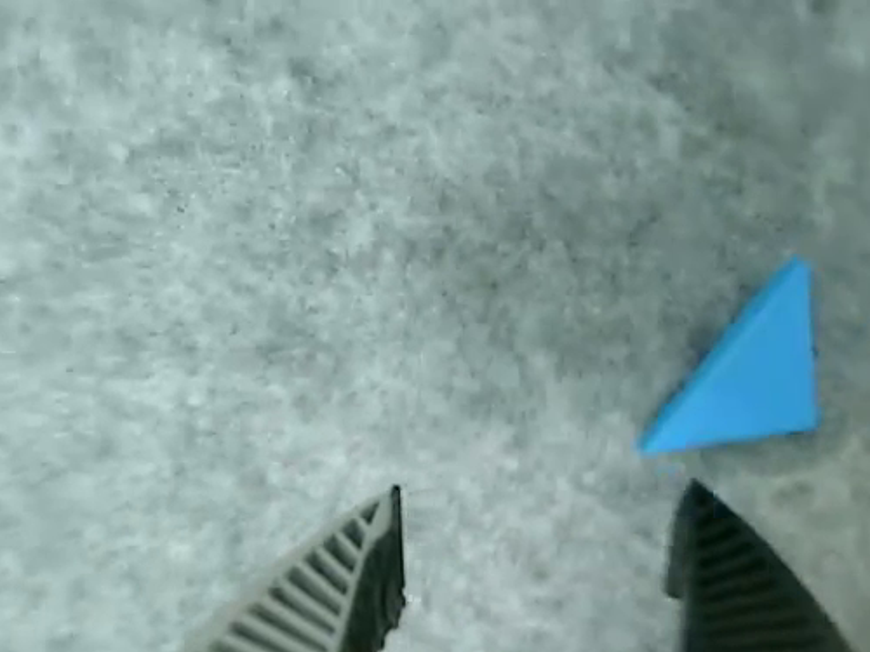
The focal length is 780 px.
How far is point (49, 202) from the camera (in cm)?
14.8
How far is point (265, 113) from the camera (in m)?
0.15
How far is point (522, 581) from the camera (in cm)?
17.3
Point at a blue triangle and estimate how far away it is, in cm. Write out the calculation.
Position in the image: (752, 390)
Endpoints: (713, 349), (812, 428)
Size in pixels = √((812 − 713)² + (428 − 349)²) = 127 px
True size ≈ 2.6 cm
Depth = focal length × true size ÷ size in pixels = 780 × 2.6 ÷ 127 = 16.0 cm
